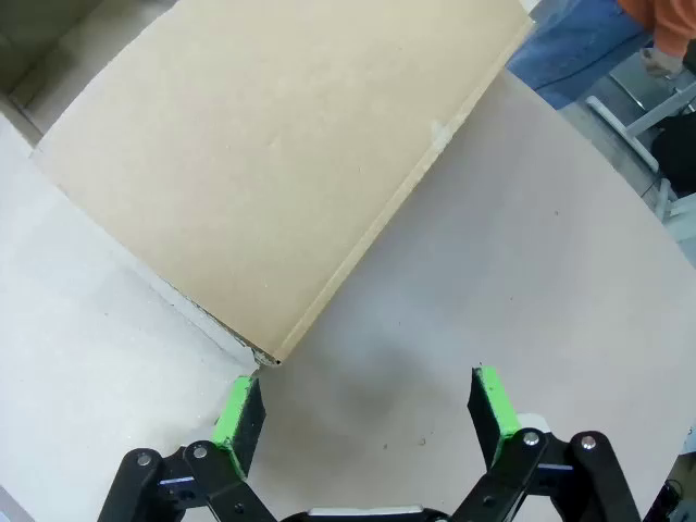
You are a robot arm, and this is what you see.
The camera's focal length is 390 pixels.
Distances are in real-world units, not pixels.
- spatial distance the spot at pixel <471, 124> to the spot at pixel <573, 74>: 68.3 cm
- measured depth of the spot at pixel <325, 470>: 23.9 cm
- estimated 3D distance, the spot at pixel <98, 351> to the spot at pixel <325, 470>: 16.8 cm
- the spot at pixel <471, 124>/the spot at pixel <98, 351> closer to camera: the spot at pixel <98, 351>
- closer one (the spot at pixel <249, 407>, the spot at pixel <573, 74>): the spot at pixel <249, 407>
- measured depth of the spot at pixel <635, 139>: 138.0 cm
